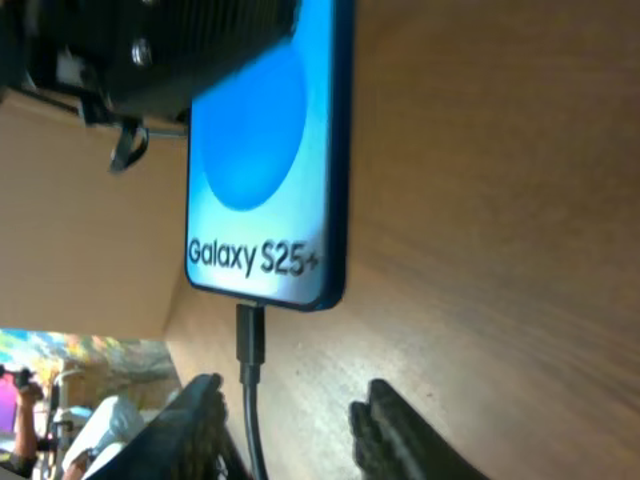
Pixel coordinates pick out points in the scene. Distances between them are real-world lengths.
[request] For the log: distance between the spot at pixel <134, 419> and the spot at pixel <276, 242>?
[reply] 188.0 cm
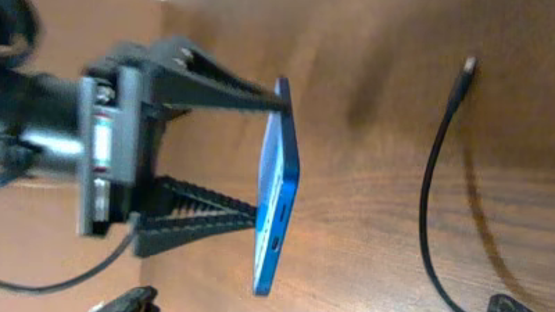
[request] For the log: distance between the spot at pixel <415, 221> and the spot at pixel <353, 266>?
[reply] 7.4 cm
